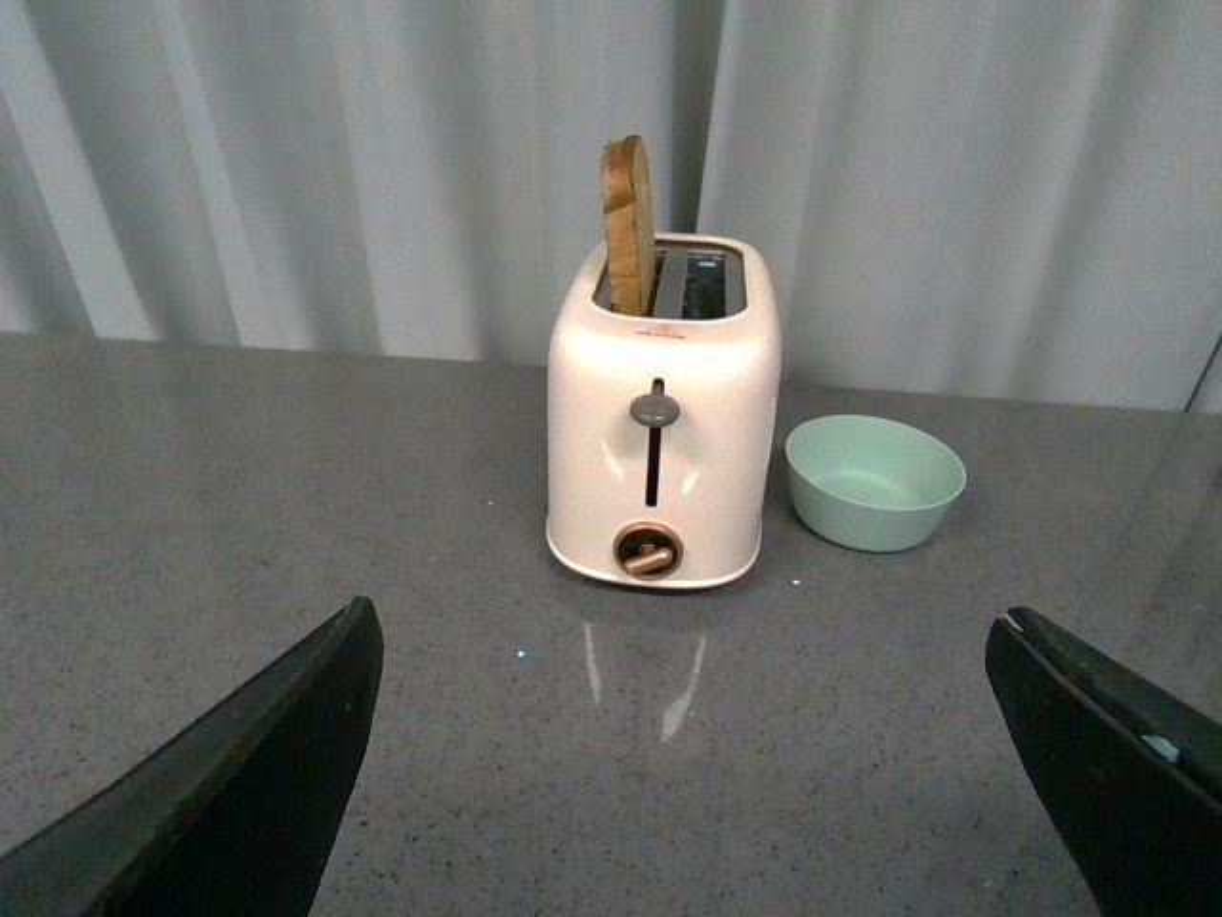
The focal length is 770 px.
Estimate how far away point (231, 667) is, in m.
0.407
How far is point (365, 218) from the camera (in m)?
0.679
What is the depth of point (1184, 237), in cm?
61.4
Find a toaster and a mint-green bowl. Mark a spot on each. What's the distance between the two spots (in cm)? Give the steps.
Toaster: pixel (663, 396), depth ≈ 36.9 cm
Mint-green bowl: pixel (875, 482), depth ≈ 57.4 cm
Difference in the image plane ≈ 18.0 cm
Depth difference = 57.4 - 36.9 = 20.5 cm
Total distance = √(difference in the image plane² + depth difference²) = √(18.0² + 20.5²) = 27.3 cm
